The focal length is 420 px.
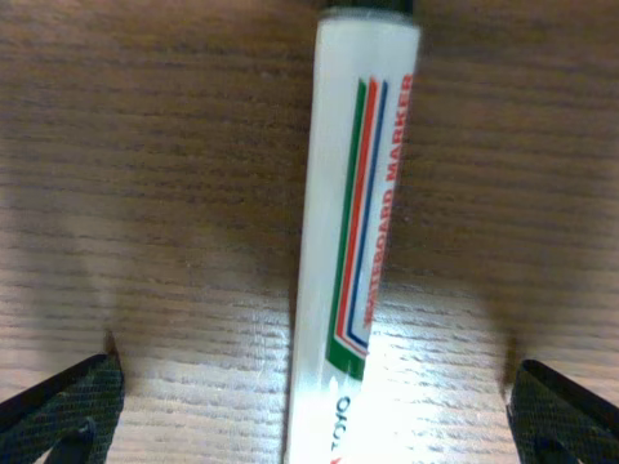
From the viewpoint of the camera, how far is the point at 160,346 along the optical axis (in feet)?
0.310

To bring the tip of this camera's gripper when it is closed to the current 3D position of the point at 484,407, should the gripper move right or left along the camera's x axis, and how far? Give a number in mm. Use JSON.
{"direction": "right", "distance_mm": 43}

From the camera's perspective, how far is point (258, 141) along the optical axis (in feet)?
0.260

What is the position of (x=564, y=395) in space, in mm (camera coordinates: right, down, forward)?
(47, 30, 76)

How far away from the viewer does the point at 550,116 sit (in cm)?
7.8

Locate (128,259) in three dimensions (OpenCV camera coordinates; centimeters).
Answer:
(-3.8, 0.6, 8.8)

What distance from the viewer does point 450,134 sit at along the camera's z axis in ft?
0.259

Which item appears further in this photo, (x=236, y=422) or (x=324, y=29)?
(x=236, y=422)

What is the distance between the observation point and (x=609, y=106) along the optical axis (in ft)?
0.253

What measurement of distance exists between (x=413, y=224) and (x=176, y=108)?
51mm

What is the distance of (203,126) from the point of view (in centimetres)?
7.9

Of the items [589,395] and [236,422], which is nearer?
[589,395]

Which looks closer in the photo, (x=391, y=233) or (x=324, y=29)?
(x=324, y=29)

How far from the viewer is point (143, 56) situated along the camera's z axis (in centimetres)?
7.4

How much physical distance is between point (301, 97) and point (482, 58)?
33mm

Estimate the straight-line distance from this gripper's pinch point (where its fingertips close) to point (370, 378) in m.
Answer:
0.015

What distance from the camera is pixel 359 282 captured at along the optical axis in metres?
0.073

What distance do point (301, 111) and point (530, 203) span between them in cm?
4.9

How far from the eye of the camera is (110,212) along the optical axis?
0.276 feet

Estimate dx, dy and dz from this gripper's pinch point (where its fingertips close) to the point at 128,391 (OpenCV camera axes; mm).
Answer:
(-42, 4, 3)

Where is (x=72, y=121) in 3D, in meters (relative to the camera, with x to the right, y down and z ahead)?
(-0.044, -0.021, 0.078)

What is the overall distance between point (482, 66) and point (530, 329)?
58 millimetres

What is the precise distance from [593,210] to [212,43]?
0.081 m

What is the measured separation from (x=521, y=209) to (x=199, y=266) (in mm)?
67
